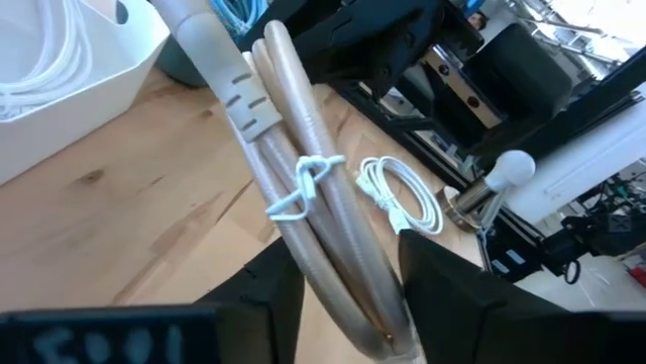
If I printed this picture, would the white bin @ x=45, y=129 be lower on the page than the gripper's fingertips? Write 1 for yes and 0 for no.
0.
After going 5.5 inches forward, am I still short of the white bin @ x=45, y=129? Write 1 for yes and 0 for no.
0
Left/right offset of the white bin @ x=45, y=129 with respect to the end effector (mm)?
172 millimeters left, roughly.
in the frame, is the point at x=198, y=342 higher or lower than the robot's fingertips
The point at x=198, y=342 is lower in the frame.
